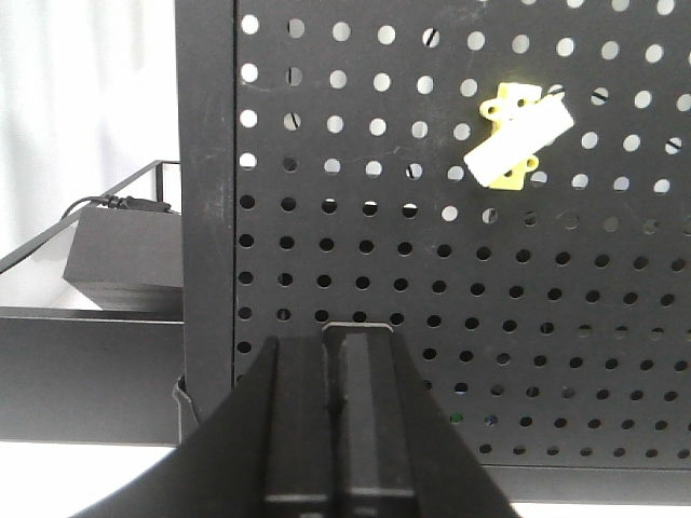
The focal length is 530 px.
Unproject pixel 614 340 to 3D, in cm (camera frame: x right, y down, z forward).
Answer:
(11.8, 4.4, 22.5)

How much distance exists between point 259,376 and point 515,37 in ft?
0.49

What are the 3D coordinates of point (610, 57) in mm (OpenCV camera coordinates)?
(98, -63, 190)

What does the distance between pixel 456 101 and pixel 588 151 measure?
0.05 metres

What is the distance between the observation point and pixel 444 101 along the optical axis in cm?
19.2

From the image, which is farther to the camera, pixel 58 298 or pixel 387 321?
pixel 58 298

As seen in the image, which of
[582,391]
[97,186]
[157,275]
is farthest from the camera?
[97,186]

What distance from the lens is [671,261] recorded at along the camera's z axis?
0.21 m

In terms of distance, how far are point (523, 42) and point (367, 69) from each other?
0.201 feet

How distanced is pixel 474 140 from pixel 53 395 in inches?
9.06

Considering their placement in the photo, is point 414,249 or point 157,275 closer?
point 414,249

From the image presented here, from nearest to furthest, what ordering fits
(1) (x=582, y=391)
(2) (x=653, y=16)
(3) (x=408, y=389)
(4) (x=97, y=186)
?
(3) (x=408, y=389)
(2) (x=653, y=16)
(1) (x=582, y=391)
(4) (x=97, y=186)

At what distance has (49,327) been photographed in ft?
0.82

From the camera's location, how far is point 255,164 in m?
0.20

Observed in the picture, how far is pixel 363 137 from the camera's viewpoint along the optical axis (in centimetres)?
19.5

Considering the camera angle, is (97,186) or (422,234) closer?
(422,234)

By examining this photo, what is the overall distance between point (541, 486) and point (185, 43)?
0.803 feet

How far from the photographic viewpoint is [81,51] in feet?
2.77

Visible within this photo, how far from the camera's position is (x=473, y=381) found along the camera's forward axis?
0.757ft

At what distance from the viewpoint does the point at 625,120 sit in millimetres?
195

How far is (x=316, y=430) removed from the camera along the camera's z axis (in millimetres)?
81

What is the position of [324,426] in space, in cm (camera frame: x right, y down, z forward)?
(-0.1, 2.9, 8.2)
